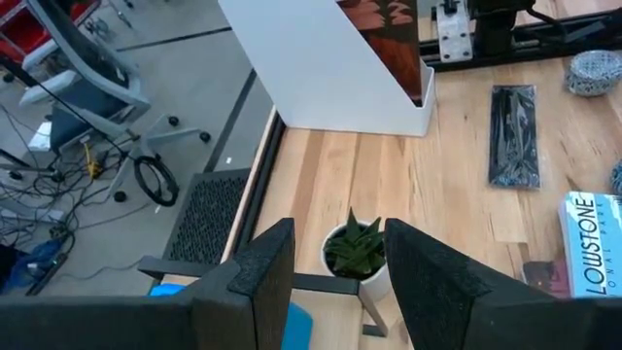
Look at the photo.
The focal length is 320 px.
[request] To line the tool tip up with the small potted plant located at x=353, y=247, do you move up or down in the image?
[reply] down
[request] With respect to the gripper, is the small potted plant located at x=353, y=247 located on the left or on the right?
[reply] right
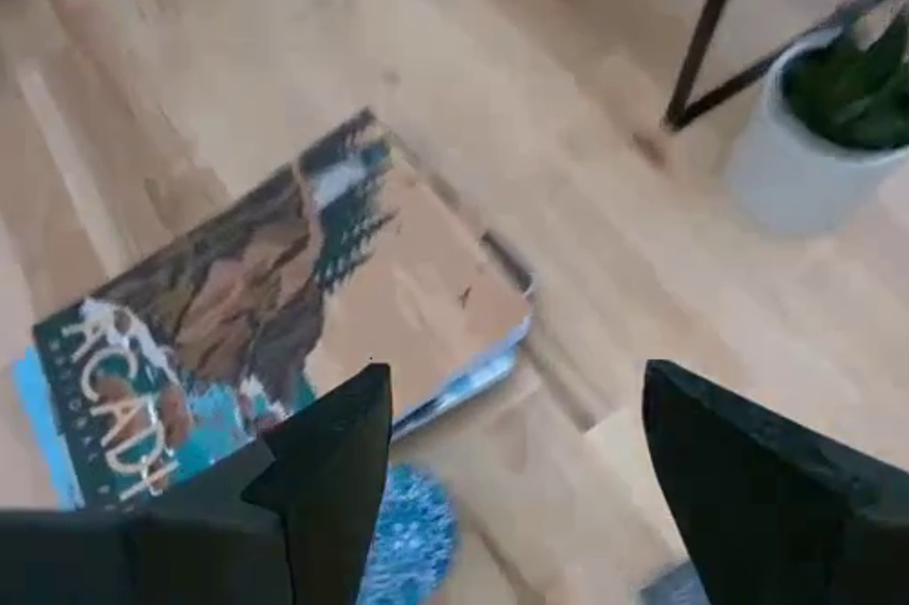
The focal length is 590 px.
[request] To line the tool tip up with the small green plant located at x=846, y=83, do you move up or down in the image?
[reply] up
[request] With respect to the gripper, is the small potted plant located at x=839, y=123 located on the left or on the right?
[reply] right
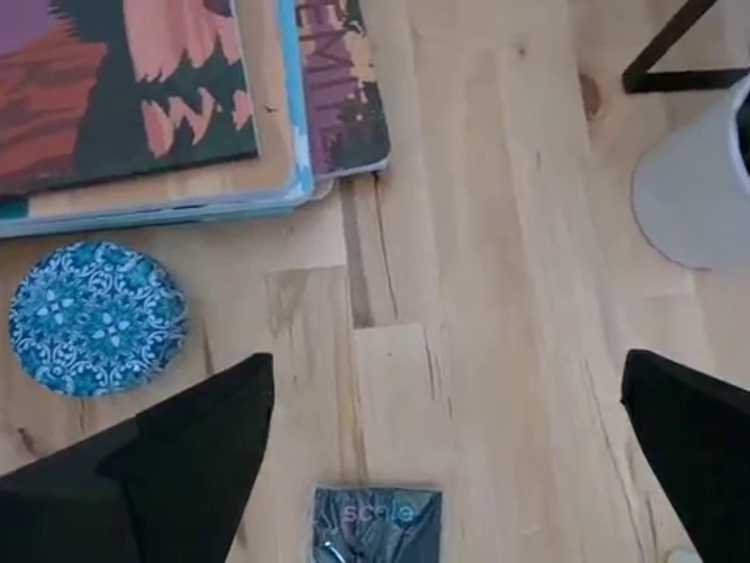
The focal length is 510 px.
[request] To line the tool tip up with the dark packet located at x=375, y=524, do you move up or down in the image?
[reply] down
[request] With respect to the gripper, is the dark packet located at x=375, y=524 located on the left or on the right?
[reply] left
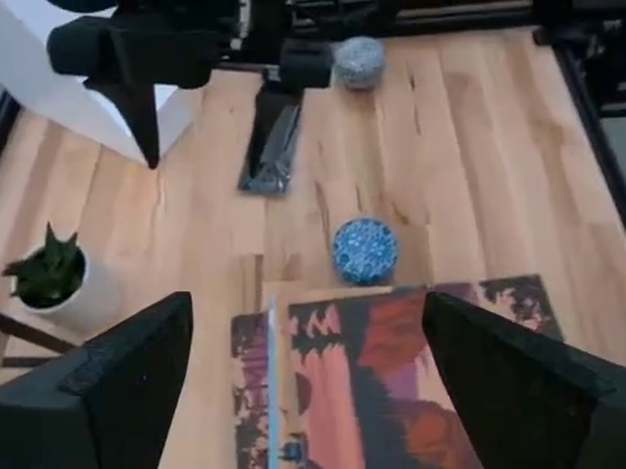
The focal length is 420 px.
[request] To line the tool tip up with the purple-and-orange book located at x=378, y=417, do you move up or down in the image?
[reply] down
[request] With respect to the gripper, is the purple-and-orange book located at x=378, y=417 located on the left or on the right?
[reply] right
